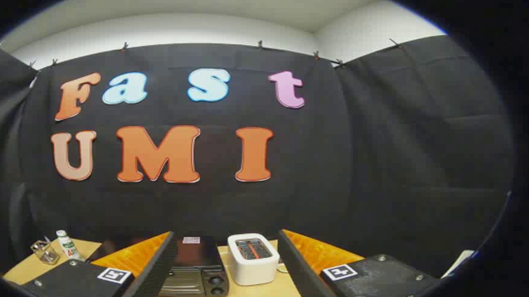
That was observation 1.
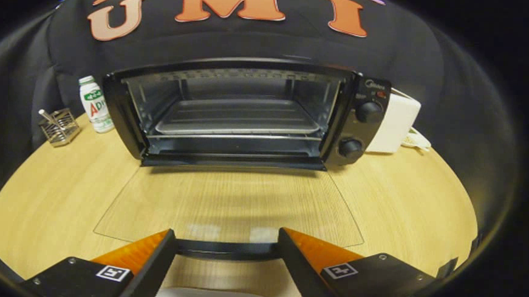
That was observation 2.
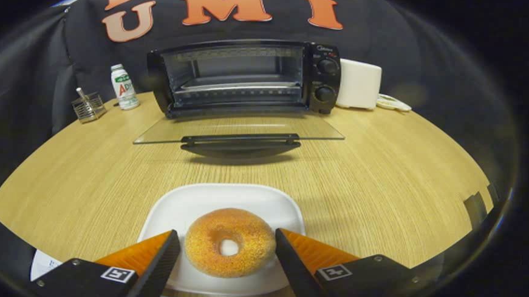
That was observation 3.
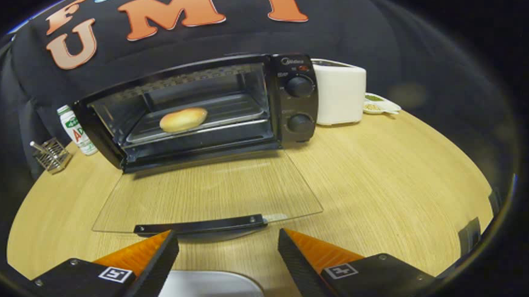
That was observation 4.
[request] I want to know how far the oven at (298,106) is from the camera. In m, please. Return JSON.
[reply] {"estimate_m": 0.271}
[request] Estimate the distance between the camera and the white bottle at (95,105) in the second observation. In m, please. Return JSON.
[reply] {"estimate_m": 0.359}
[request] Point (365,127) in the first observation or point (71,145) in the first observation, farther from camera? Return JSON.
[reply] {"estimate": "point (365,127) in the first observation"}
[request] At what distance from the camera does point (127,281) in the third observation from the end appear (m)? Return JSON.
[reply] {"estimate_m": 0.054}
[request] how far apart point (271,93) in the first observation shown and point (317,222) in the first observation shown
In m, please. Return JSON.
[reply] {"estimate_m": 0.901}
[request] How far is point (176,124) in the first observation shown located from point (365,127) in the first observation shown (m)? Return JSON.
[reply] {"estimate_m": 1.152}
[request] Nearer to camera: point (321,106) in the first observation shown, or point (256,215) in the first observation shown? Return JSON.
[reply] {"estimate": "point (256,215) in the first observation shown"}
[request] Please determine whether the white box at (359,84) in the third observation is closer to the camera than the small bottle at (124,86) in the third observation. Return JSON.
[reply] {"estimate": true}
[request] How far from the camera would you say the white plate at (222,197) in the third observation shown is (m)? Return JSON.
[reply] {"estimate_m": 0.192}
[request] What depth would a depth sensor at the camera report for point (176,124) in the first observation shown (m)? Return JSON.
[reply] {"estimate_m": 0.911}
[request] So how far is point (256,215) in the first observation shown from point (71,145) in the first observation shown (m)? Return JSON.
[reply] {"estimate_m": 1.121}
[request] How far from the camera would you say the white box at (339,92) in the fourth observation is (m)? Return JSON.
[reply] {"estimate_m": 0.350}
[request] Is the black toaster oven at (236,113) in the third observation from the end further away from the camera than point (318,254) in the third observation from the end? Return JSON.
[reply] {"estimate": true}
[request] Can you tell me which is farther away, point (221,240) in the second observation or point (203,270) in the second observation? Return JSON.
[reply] {"estimate": "point (221,240) in the second observation"}
